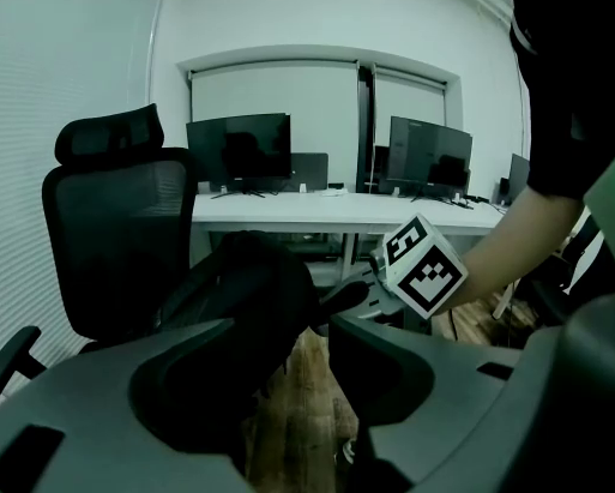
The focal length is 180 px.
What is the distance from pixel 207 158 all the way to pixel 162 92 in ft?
2.037

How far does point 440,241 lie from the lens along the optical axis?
0.155 m

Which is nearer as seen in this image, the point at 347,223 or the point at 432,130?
the point at 347,223

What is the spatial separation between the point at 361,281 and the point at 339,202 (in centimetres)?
72.7

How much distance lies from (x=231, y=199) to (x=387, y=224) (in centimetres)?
79.3

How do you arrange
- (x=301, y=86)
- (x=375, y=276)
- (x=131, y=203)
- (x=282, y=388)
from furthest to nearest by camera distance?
(x=301, y=86), (x=282, y=388), (x=131, y=203), (x=375, y=276)

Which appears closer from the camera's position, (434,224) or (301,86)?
(434,224)

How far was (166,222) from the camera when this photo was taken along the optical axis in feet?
1.347

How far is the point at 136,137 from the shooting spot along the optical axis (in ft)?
1.048

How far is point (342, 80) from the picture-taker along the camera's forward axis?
106.3 centimetres

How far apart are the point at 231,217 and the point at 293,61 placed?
52.47 inches

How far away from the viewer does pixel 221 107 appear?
3.478 feet

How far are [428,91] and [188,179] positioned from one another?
6.444ft

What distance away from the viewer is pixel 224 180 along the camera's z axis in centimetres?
98.3

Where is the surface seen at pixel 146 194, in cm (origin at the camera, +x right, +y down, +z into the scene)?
(-43.9, -13.5, 37.5)

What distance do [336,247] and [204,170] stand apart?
149.1cm

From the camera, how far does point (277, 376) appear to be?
0.857 metres

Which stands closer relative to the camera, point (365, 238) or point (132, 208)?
point (132, 208)

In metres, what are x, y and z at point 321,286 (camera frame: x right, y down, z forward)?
(0.128, 0.346, 1.591)

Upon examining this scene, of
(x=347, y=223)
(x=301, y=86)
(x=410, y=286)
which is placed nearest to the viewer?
(x=410, y=286)

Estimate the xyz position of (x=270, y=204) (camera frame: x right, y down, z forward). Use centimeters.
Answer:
(-17.3, -19.7, 82.5)

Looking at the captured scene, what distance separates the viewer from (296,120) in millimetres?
1167

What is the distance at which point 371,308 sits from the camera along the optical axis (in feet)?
0.670
